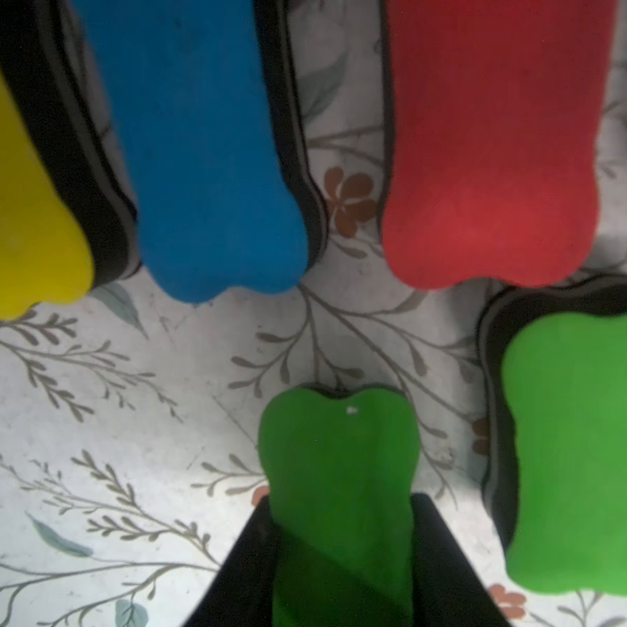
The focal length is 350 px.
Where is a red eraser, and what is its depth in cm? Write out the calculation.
Position in the image: (499, 68)
Edges: (392, 142), (594, 145)
Size in pixels = sqrt((594 - 392)^2 + (145 - 142)^2) = 202 px
Real size ≈ 3.2 cm
Depth = focal length * real size / size in pixels = 350 * 3.2 / 202 = 5.5 cm
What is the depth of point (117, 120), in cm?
6.3
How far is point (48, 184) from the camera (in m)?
0.07
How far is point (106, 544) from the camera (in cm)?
13.4
